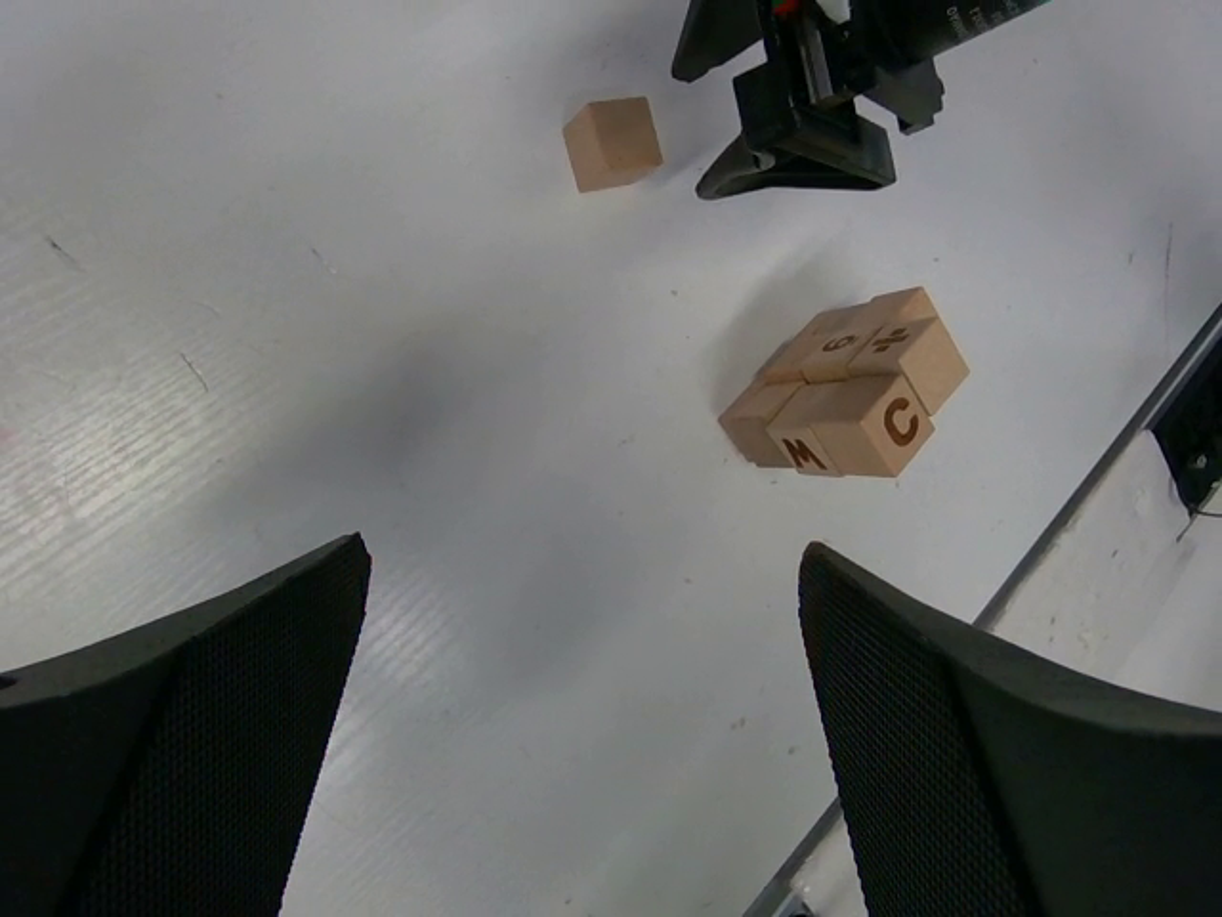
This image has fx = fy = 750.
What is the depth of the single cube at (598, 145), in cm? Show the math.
Real size ~ 4.1 cm
Opposite edges: (567, 153), (656, 133)
Apparent size = sqrt((656 - 567)**2 + (153 - 133)**2) = 91 px
Depth = focal length * real size / apparent size = 750 * 4.1 / 91 = 33.8 cm
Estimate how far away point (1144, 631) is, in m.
0.541
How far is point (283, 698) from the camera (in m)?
0.112
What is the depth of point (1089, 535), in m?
0.504
